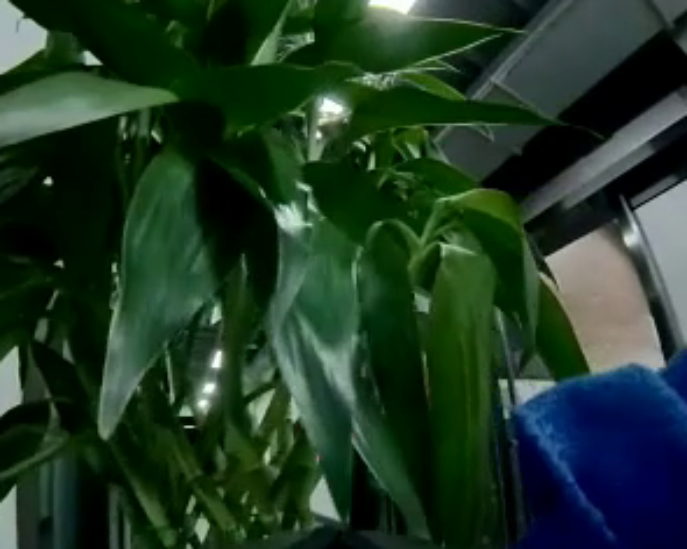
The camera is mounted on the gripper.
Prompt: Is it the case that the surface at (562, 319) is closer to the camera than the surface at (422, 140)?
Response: yep

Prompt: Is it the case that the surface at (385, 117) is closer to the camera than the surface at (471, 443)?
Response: nope

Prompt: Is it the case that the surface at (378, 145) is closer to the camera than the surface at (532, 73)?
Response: yep

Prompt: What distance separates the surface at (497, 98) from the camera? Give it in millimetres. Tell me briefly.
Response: Its depth is about 1983 mm.

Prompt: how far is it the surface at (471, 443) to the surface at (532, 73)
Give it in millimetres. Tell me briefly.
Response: I get 2305 mm.

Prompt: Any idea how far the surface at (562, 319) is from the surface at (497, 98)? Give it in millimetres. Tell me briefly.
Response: Roughly 2206 mm in a straight line.

